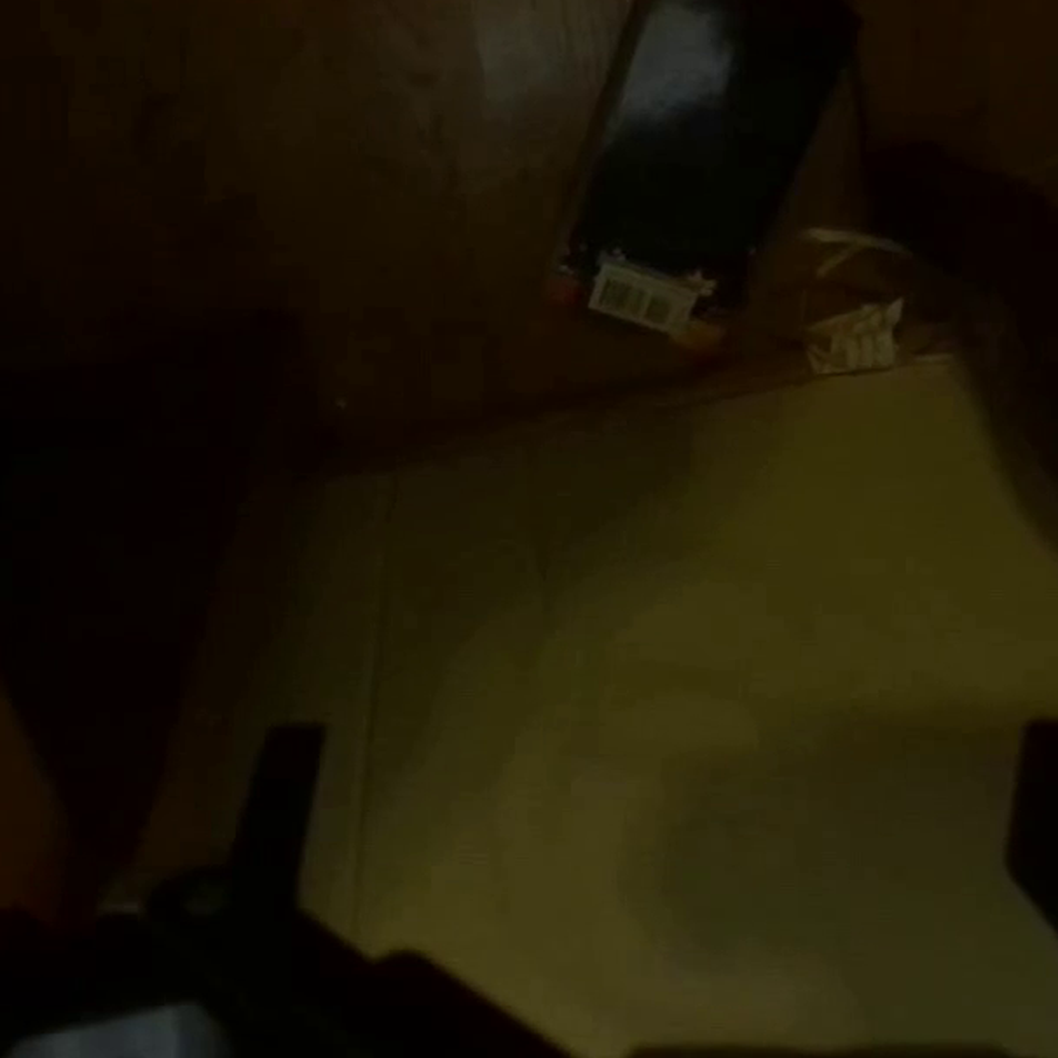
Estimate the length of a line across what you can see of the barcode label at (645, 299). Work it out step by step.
True size ≈ 6.0 cm
Edges: (594, 282), (690, 314)
Size in the image = √((690 - 594)² + (314 - 282)²) = 101 px
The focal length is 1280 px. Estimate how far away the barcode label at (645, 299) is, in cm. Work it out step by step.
Depth = focal length · true size / size in the image = 1280 · 6.0 / 101 = 76.0 cm
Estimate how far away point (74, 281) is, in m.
0.762
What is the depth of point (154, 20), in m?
0.684
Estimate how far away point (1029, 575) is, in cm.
55.7
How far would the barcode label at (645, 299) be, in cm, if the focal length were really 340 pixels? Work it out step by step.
Depth = focal length · true size / size in the image = 340 · 6.0 / 101 = 20.2 cm
